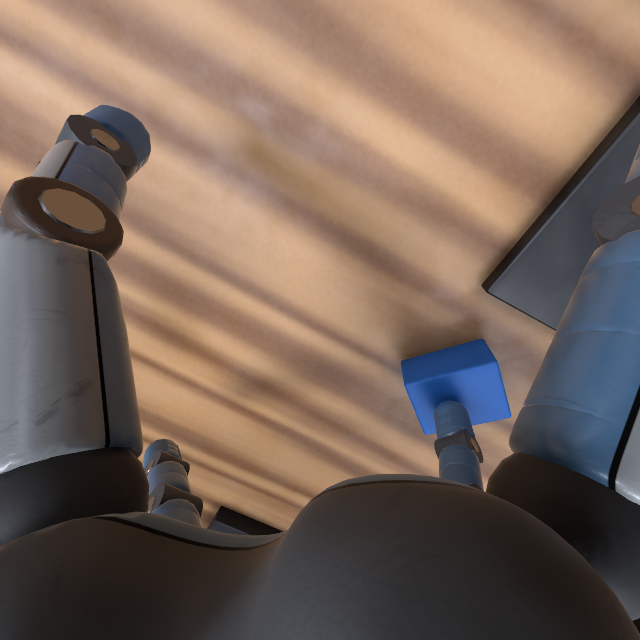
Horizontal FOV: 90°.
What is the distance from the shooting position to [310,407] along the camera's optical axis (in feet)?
0.91

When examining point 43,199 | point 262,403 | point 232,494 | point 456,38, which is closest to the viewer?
point 43,199

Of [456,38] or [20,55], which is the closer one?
[456,38]

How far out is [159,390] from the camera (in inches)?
11.41

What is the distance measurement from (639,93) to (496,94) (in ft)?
0.22

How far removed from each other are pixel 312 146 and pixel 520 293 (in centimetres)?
15.2

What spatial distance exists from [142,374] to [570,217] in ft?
1.08

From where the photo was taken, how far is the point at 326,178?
190 mm

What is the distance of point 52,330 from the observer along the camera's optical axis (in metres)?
0.06

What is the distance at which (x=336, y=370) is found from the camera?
0.834 ft

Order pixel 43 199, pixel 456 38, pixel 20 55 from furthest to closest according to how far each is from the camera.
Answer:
1. pixel 20 55
2. pixel 456 38
3. pixel 43 199

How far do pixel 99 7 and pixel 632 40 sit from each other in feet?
0.85

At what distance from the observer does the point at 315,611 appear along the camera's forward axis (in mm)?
26

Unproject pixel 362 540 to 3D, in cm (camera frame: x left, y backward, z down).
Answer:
(-0.4, -2.9, 2.0)

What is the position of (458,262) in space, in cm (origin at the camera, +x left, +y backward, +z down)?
(-8.8, -20.3, -3.6)

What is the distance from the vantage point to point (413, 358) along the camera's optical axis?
23.7 centimetres

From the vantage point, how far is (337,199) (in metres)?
0.19

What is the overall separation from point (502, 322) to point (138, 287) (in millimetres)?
264

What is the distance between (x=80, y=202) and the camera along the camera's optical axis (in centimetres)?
7.5

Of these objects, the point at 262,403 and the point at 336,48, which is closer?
the point at 336,48

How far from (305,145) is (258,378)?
177mm

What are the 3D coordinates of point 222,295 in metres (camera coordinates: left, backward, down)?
(0.072, -0.236, -0.018)

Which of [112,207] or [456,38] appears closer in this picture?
[112,207]
